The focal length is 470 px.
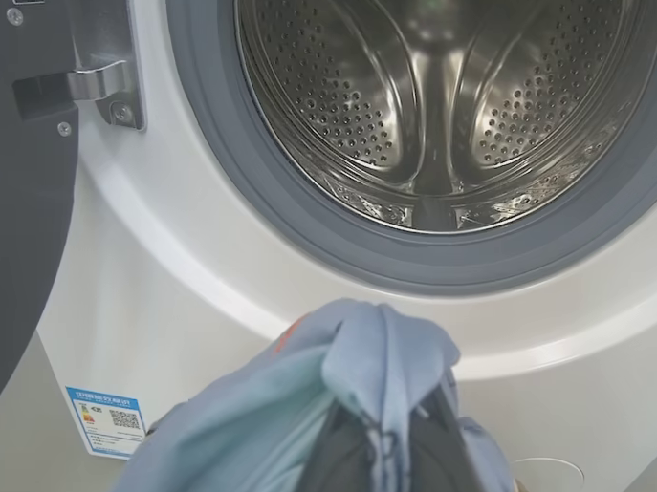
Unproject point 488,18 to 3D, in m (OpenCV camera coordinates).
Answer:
(0.174, -0.249, 0.508)

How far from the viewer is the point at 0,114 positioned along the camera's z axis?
0.759 ft

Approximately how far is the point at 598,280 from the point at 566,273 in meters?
0.02

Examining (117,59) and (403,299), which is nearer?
(117,59)

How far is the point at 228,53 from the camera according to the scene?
0.28 metres

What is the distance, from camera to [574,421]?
392 mm

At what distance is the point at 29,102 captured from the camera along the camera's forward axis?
9.96 inches

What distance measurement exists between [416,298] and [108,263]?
0.22 m

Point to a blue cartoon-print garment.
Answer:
(379,352)

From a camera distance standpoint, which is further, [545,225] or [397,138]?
[397,138]

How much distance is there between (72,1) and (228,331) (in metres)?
0.23

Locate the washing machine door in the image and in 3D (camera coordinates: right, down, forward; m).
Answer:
(15, 256), at (-0.153, 0.006, 0.257)

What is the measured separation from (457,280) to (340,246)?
9.0cm

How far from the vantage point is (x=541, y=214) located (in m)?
0.33

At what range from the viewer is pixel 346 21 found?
1.729ft

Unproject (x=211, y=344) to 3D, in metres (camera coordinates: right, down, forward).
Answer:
(-0.090, 0.078, 0.388)

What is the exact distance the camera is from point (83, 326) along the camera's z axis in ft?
1.30

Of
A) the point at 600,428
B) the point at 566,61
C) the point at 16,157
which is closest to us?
the point at 16,157

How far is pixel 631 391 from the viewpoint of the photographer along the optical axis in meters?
0.36
